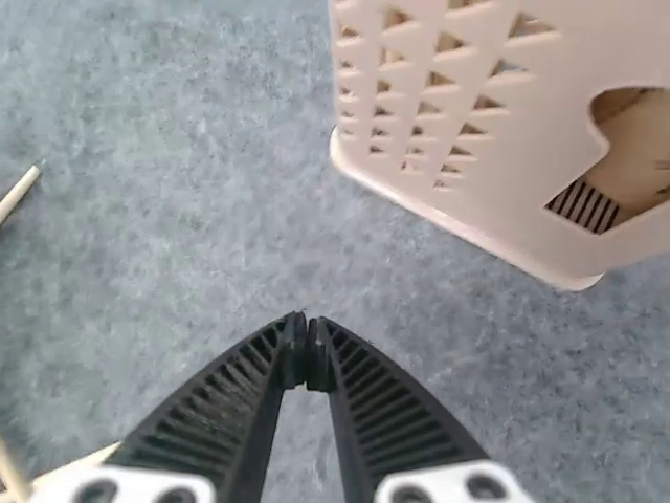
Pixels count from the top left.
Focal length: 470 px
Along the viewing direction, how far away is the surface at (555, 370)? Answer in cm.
20.3 centimetres, roughly.
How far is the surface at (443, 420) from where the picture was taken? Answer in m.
Estimated at 0.092 metres.
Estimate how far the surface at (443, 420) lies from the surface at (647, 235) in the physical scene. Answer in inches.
I'd say 4.1 inches.
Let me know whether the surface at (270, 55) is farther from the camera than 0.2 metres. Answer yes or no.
yes
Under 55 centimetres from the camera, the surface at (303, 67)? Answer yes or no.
yes
